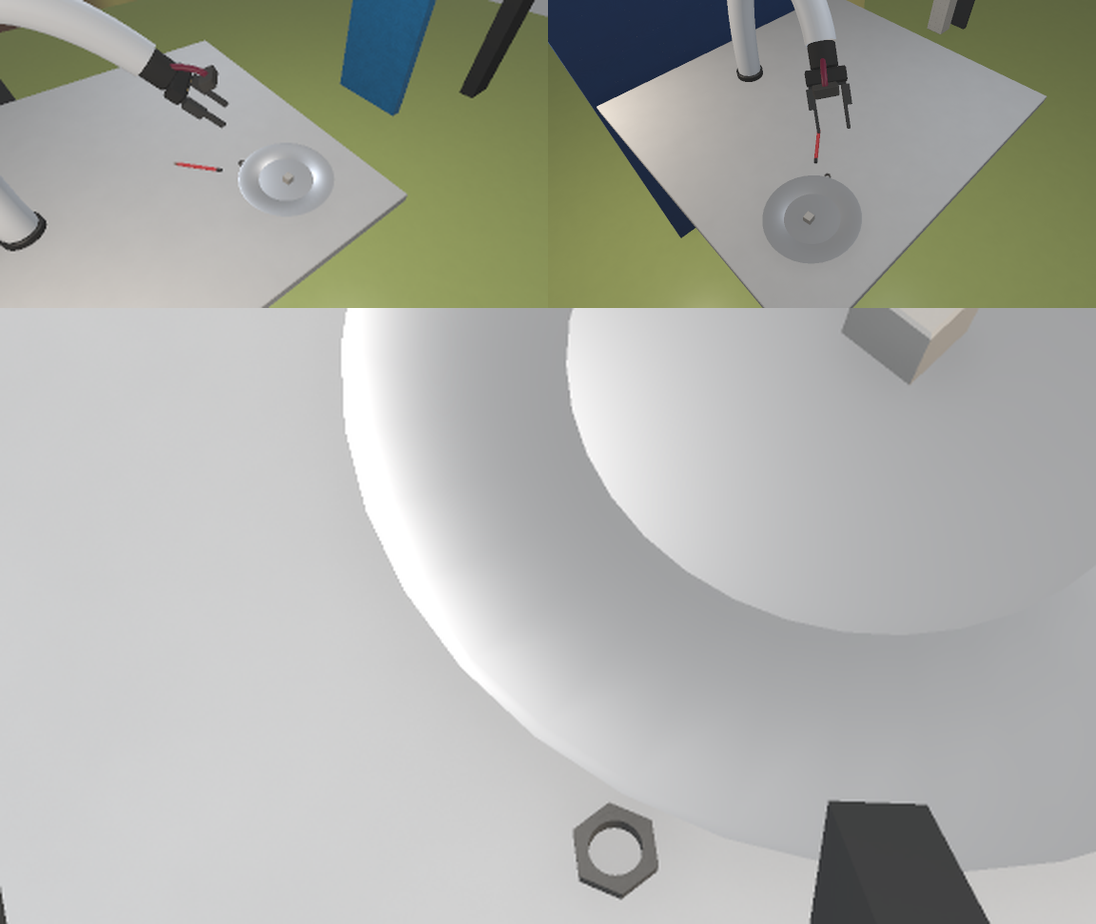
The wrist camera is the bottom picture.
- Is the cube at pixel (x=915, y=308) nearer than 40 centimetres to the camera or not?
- yes
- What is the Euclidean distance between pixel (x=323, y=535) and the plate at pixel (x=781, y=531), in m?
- roughly 0.104 metres
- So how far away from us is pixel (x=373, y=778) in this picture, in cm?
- roughly 25.6 centimetres
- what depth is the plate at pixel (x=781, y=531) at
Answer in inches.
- roughly 10.6 inches
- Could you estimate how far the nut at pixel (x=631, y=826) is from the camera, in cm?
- roughly 24.3 centimetres
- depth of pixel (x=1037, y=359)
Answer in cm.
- roughly 28.1 centimetres
